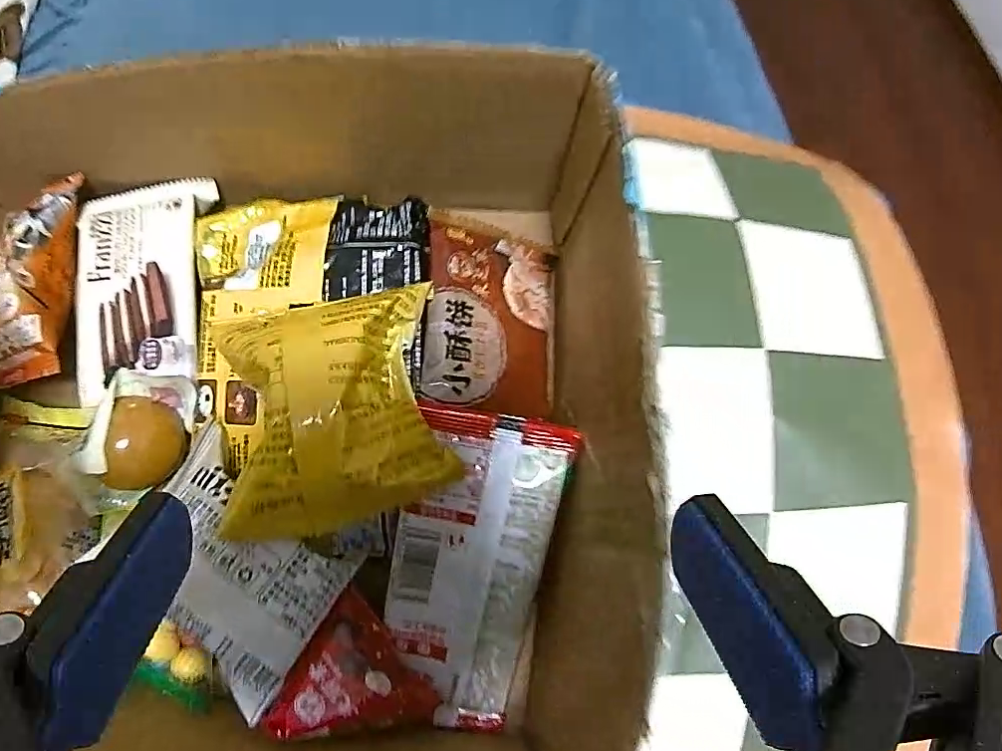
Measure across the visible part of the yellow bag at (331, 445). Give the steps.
Real size ≈ 7.3 cm
Endpoints: (307, 307), (346, 526)
Size in pixels = √((346 - 307)² + (526 - 307)²) = 222 px
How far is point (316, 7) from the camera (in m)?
0.761
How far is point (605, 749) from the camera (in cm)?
13.6
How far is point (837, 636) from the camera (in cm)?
6.3
